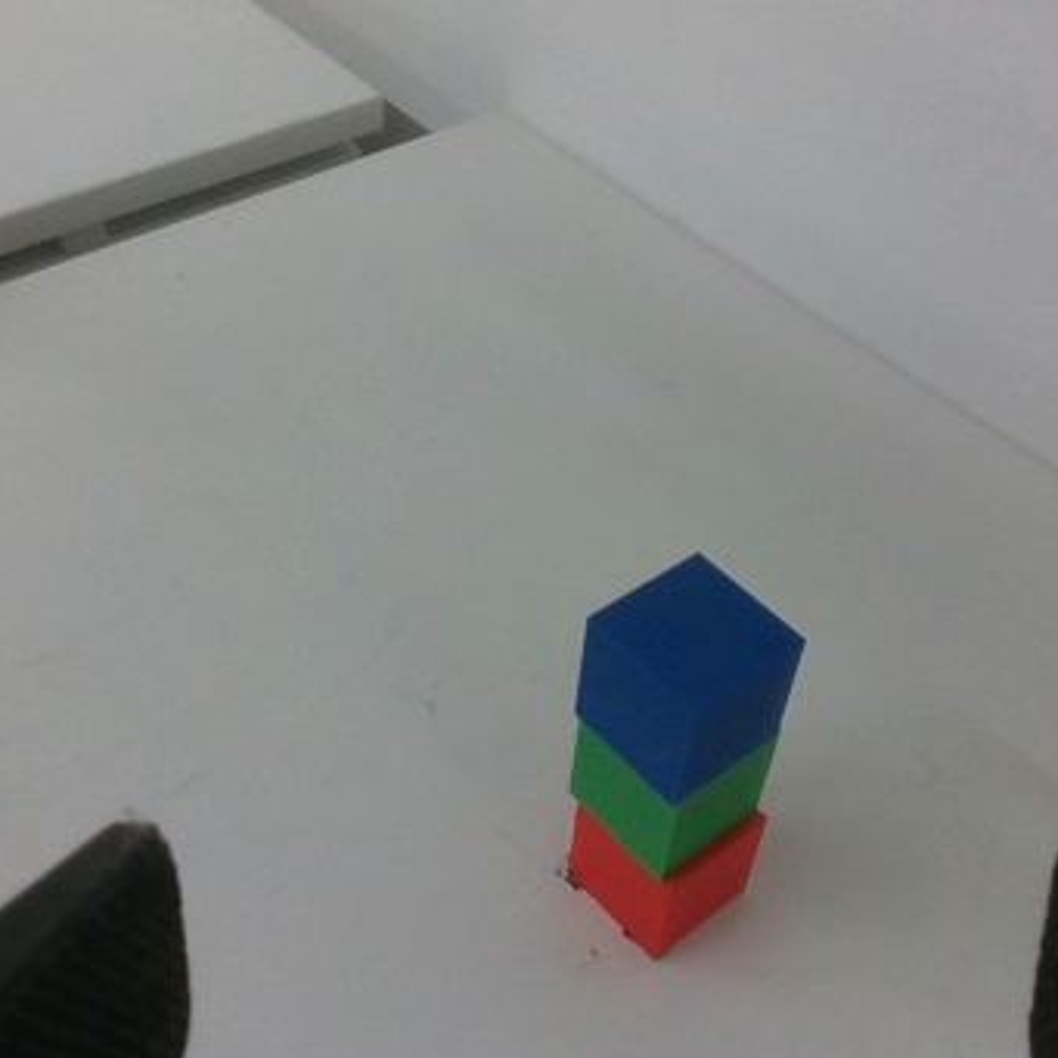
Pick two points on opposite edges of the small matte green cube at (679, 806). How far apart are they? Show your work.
Physical size ~ 6.2 cm
Opposite edges: (579, 798), (752, 812)
Size in the image = sqrt((752 - 579)**2 + (812 - 798)**2) = 174 px
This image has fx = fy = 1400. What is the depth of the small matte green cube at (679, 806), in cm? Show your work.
Depth = focal length * physical size / size in the image = 1400 * 6.2 / 174 = 49.9 cm
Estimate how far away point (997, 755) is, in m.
0.609
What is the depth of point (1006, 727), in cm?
62.0
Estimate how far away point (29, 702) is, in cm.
58.8
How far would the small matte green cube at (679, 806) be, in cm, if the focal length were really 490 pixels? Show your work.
Depth = focal length * physical size / size in the image = 490 * 6.2 / 174 = 17.5 cm
